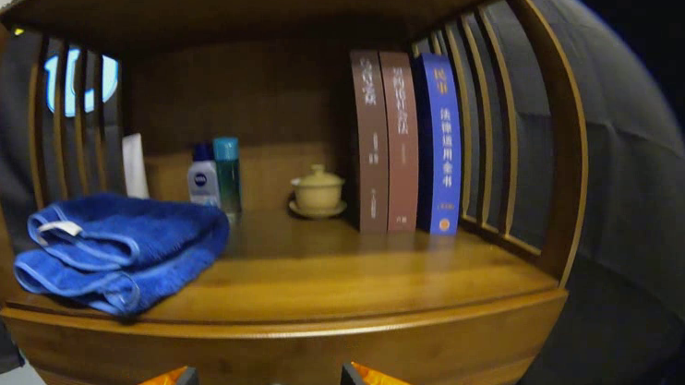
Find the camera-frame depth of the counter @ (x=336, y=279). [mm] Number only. 240
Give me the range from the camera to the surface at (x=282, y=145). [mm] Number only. 497
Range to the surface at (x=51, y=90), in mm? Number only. 225
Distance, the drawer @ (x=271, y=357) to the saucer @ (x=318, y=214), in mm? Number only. 288
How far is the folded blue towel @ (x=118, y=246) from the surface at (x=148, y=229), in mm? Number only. 32
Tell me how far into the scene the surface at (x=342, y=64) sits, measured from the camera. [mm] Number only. 496
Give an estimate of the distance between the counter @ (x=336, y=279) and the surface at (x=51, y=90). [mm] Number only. 425
